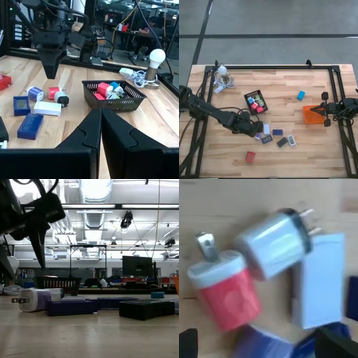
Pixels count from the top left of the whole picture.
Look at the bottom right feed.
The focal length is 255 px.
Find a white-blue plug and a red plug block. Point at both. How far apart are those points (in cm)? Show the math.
White-blue plug: pixel (271, 244), depth ≈ 13.1 cm
Red plug block: pixel (225, 296), depth ≈ 12.7 cm
Offset across the image ≈ 3.6 cm
Depth offset = 13.1 - 12.7 = 0.4 cm
Total distance = √(offset across the image² + depth offset²) = √(3.6² + 0.4²) = 3.6 cm
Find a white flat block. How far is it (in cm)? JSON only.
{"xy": [320, 283], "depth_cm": 16.6}
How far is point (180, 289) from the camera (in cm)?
14.7
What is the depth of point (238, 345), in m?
0.157
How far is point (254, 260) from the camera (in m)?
0.131
